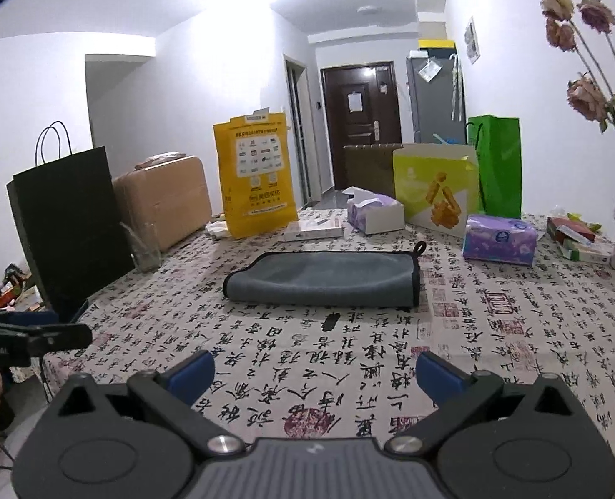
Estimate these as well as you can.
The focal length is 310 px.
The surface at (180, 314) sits 46cm from the camera.
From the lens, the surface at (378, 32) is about 374cm away.
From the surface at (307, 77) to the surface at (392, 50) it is 143cm.
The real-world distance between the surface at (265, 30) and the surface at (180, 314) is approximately 357cm.
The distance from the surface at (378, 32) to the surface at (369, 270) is 475cm.
